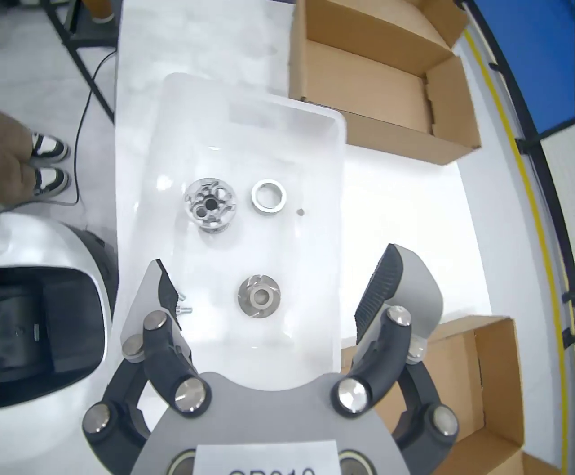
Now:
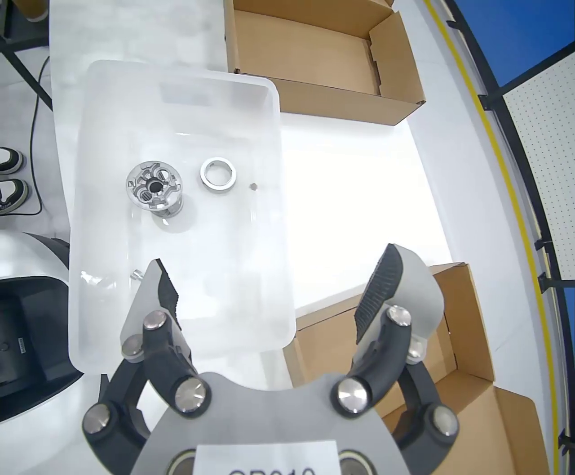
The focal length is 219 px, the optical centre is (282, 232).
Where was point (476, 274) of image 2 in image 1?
hidden
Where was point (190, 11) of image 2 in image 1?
[258, 34]
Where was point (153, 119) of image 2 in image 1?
[214, 135]
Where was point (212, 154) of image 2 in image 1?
[265, 176]
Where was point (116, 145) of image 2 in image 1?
[175, 155]
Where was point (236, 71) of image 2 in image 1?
[302, 99]
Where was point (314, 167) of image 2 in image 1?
[361, 199]
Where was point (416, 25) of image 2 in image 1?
hidden
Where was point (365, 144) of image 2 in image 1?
[413, 181]
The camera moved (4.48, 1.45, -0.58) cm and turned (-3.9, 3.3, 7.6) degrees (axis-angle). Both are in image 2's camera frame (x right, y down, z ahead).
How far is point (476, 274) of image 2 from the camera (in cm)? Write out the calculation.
Match in image 1: hidden, so can't triangulate
Depth ≈ 110.5 cm
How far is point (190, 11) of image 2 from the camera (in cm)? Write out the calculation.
Match in image 1: (258, 34)
Lens distortion: too large to triangulate
Depth ≈ 33.8 cm
